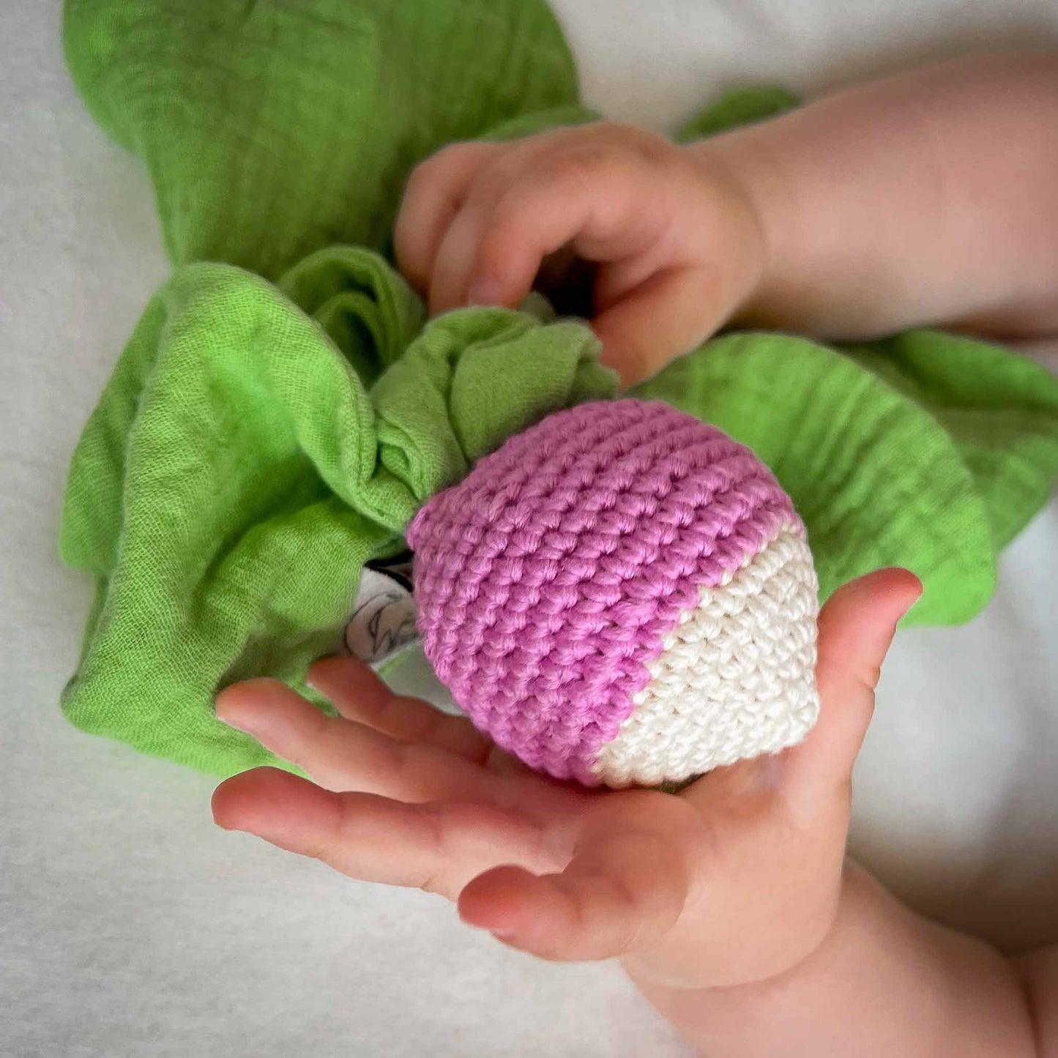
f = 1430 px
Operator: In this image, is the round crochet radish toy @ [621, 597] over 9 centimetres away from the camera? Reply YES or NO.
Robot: YES
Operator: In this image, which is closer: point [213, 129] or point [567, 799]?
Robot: Point [567, 799], by the look of it.
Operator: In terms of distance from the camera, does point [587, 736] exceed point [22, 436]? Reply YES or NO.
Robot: NO
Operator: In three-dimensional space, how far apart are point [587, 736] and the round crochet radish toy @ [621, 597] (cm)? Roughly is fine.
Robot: My estimate is 2 centimetres.
